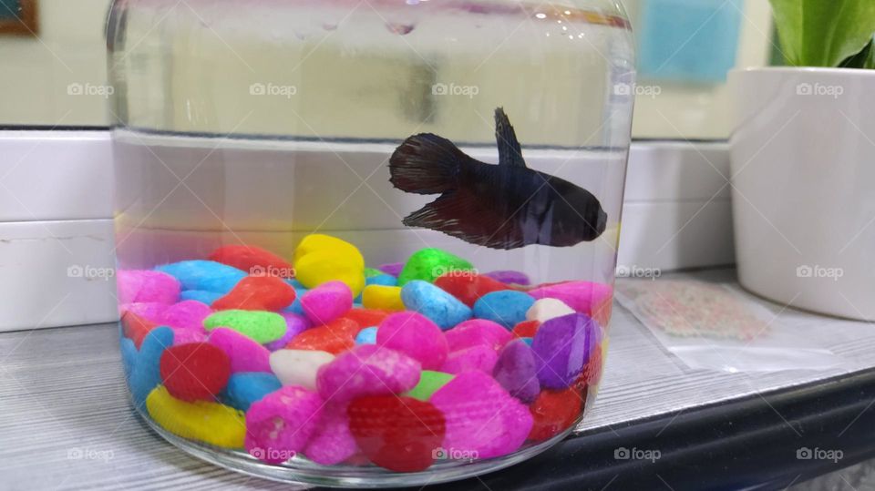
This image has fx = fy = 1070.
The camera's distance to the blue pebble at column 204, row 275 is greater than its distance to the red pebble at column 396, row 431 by thirty-four millimetres.
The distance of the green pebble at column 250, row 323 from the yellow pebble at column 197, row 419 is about twenty-three millimetres.
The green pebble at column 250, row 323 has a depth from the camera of two hundred twenty-two millimetres.
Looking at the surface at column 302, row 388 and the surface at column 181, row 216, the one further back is the surface at column 181, row 216.
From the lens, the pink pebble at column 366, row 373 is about two hundred nine millimetres away.
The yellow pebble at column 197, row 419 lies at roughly two hundred twenty-four millimetres from the camera.
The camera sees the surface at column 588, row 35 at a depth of two hundred fifty-one millimetres.
